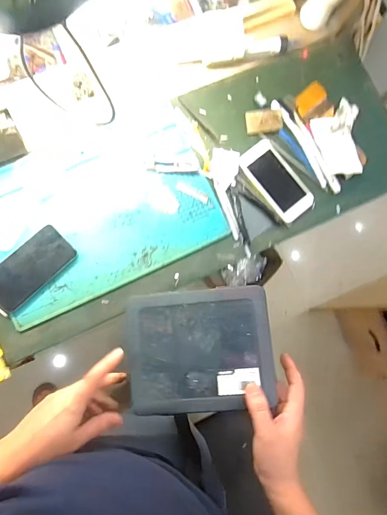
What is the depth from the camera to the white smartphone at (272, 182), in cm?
60.7
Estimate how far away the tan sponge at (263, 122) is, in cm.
61.5
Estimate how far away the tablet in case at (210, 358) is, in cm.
47.1
